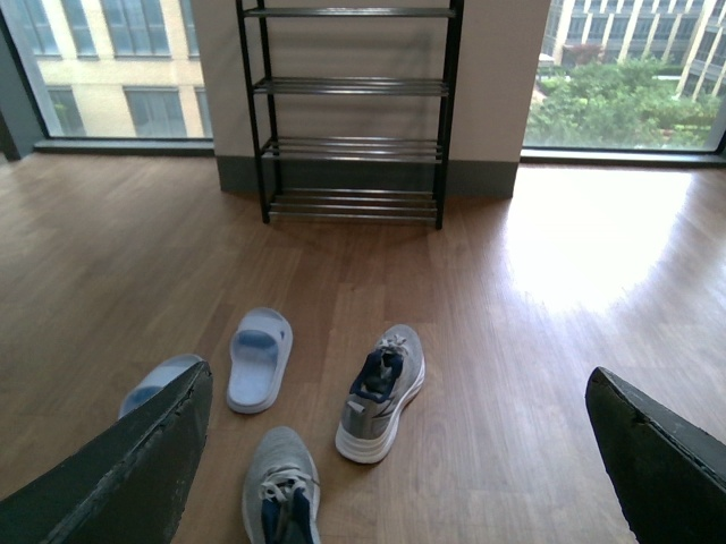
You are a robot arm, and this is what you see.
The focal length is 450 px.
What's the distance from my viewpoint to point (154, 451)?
76 mm, roughly.
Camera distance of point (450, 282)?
Close to 1018 mm.
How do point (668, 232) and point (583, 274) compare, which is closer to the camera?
The nearer one is point (583, 274).
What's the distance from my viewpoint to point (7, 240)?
Around 1183 mm.
